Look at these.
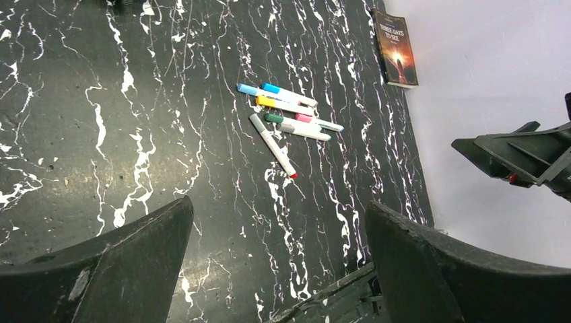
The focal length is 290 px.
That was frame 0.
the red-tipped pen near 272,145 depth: 46.4 cm.
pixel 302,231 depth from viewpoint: 48.2 cm.
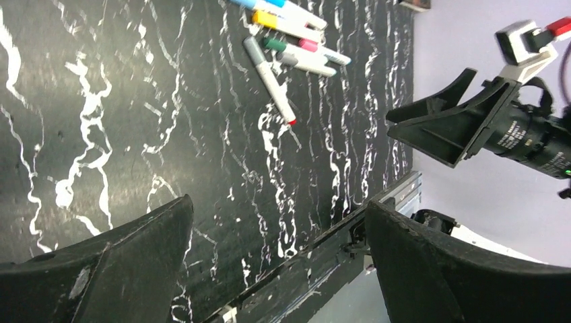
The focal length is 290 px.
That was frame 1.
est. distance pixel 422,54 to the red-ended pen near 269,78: 56.3 cm.
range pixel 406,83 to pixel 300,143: 41.5 cm.
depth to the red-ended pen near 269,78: 35.2 cm.
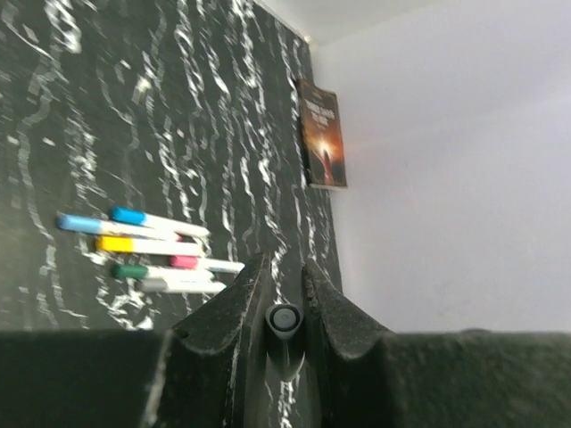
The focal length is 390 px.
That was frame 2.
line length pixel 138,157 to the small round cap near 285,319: 32.7 cm.
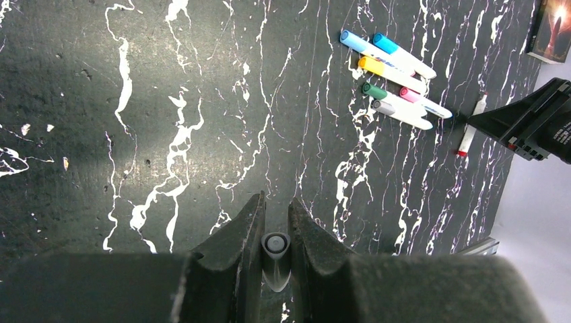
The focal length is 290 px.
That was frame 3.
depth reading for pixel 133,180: 21.6 cm.
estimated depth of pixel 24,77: 16.8 cm.
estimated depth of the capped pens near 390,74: 32.4 cm.
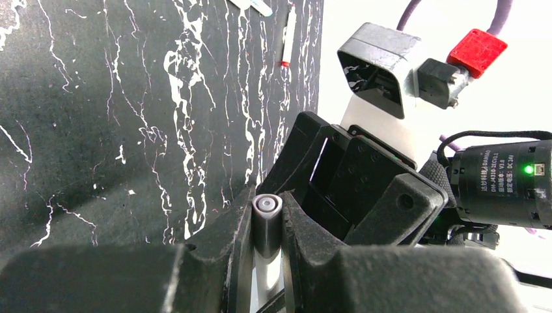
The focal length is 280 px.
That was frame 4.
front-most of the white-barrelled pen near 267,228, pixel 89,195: The white-barrelled pen near 267,228.
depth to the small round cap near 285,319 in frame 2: 11.1 cm.
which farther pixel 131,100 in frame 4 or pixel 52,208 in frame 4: Pixel 131,100 in frame 4.
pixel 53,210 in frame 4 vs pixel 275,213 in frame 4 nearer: Pixel 275,213 in frame 4.
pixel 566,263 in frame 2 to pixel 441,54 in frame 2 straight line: 44.3 cm.
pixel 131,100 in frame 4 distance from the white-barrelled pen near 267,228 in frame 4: 17.9 cm.
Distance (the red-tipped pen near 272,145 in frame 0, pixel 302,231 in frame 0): 15.1 cm.
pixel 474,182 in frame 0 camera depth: 74.3 cm.
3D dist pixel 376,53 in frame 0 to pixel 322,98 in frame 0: 28.1 cm.
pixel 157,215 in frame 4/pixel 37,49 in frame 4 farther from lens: Pixel 157,215 in frame 4.
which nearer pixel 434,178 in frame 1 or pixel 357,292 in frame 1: Pixel 357,292 in frame 1.
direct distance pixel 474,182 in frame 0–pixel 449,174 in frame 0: 6.2 cm.
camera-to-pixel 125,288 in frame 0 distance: 8.5 cm.
